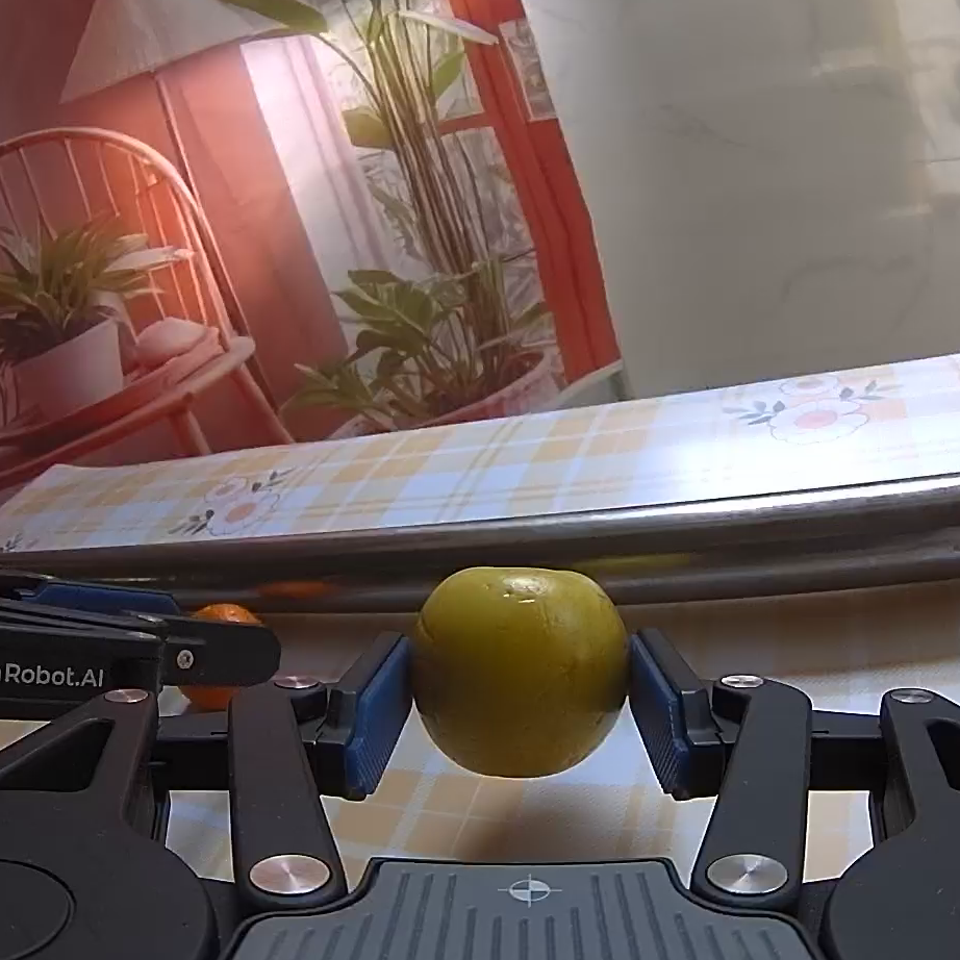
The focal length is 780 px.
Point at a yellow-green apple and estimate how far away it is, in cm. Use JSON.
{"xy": [521, 672], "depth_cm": 12.6}
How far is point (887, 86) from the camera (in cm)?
100.3
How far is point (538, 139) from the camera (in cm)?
99.4
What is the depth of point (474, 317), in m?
1.03
